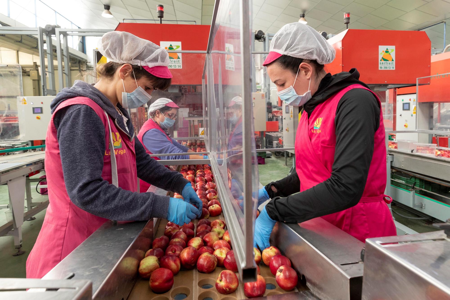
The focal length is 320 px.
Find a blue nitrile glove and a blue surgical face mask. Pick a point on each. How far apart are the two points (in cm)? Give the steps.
Blue nitrile glove: at (263, 230), depth ~ 123.9 cm
Blue surgical face mask: at (134, 97), depth ~ 132.0 cm
Difference across the image ~ 73.5 cm
Depth difference = 132.0 - 123.9 = 8.1 cm
Total distance = sqrt(difference across the image**2 + depth difference**2) = sqrt(73.5**2 + 8.1**2) = 73.9 cm
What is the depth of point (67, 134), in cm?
109.4
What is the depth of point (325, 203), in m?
1.159
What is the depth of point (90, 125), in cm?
111.5
